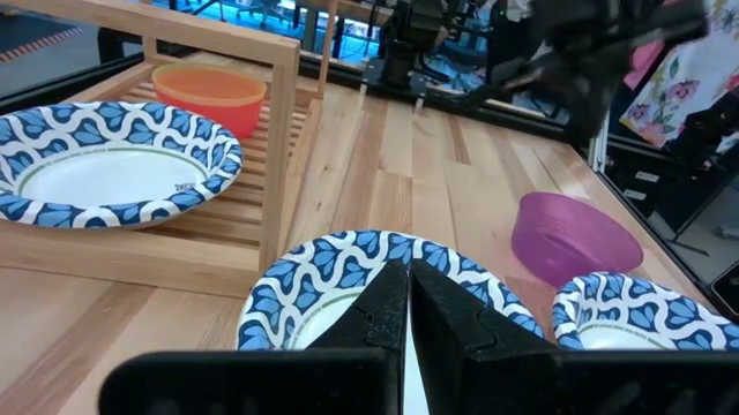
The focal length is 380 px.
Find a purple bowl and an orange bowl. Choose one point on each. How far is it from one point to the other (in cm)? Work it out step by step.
Purple bowl: pixel (581, 236), depth ≈ 39.6 cm
Orange bowl: pixel (186, 91), depth ≈ 41.3 cm
Offset across the image ≈ 45.8 cm
Depth offset = 41.3 - 39.6 = 1.7 cm
Distance = √(offset across the image² + depth offset²) = √(45.8² + 1.7²) = 45.8 cm
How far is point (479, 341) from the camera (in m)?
0.061
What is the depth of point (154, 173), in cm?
33.3
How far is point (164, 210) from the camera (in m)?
0.243
